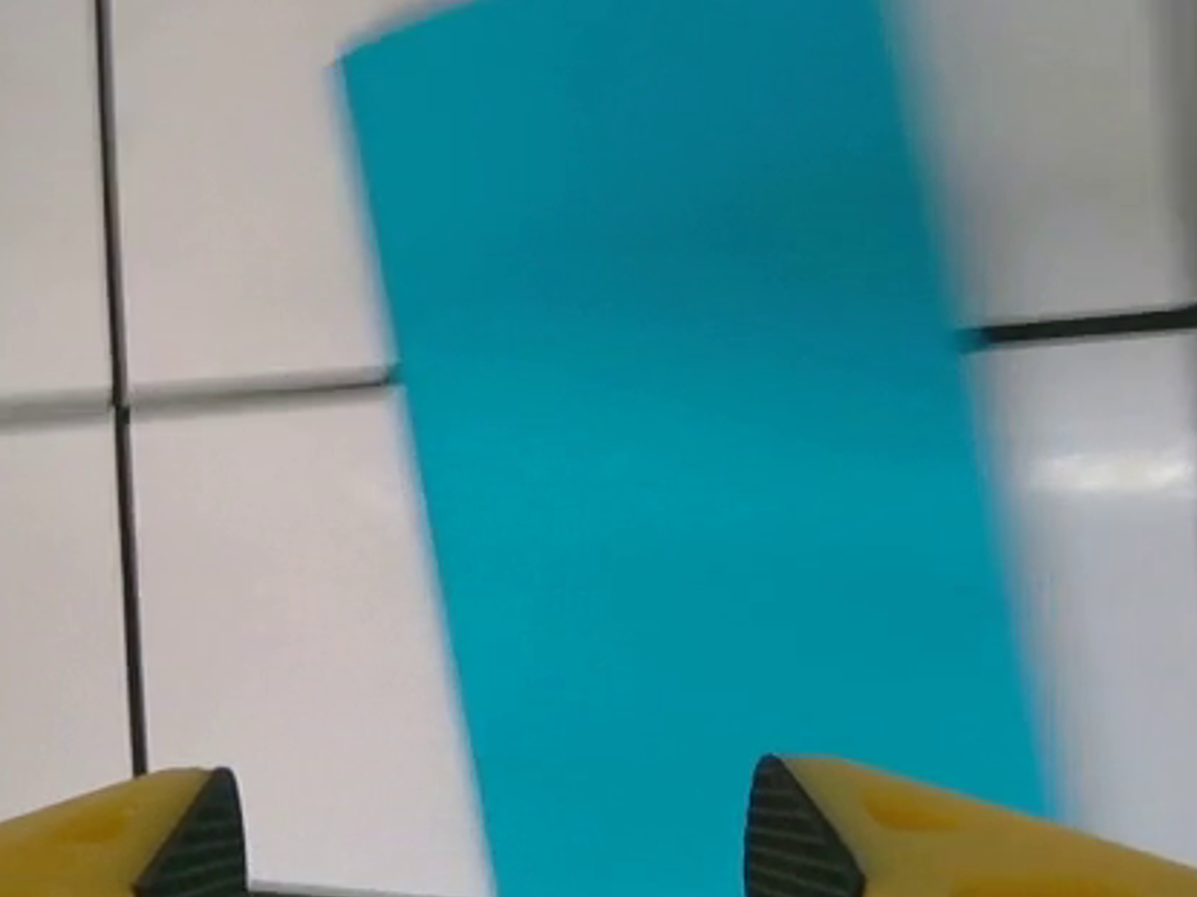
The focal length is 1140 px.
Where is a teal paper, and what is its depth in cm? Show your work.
Position in the image: (705, 448)
Edge pixels: (433, 553), (980, 450)
Span in the image = √((980 − 433)² + (553 − 450)²) = 557 px
Actual span ≈ 9.7 cm
Depth = focal length × actual span / span in the image = 1140 × 9.7 / 557 = 19.9 cm
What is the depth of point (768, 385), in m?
0.19
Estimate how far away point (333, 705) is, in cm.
22.3
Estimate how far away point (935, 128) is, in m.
0.19
